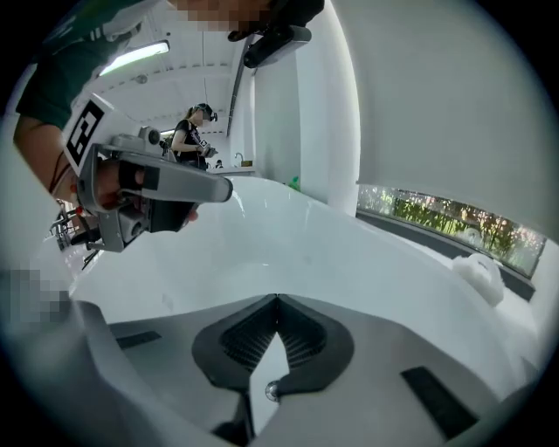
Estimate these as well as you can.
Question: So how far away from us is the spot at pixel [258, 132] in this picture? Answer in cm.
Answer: 156.4 cm

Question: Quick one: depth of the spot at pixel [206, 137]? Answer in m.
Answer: 3.733 m

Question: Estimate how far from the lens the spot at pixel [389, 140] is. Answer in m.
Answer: 0.351 m

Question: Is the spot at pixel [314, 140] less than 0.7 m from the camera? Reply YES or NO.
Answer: YES

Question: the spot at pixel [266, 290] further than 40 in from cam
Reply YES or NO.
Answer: NO

